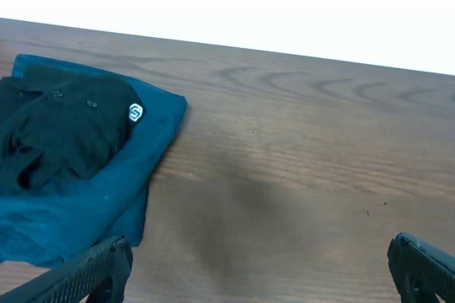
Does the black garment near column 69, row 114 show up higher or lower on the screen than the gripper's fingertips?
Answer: Higher
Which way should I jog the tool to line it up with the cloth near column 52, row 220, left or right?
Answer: Left
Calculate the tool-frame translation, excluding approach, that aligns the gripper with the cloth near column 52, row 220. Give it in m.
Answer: 0.213 m left, 0.112 m down
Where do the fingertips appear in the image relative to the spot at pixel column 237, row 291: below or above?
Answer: Above
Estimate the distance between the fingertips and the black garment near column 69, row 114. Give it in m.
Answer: 0.311 m
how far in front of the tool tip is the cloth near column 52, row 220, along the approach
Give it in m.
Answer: 0.146 m
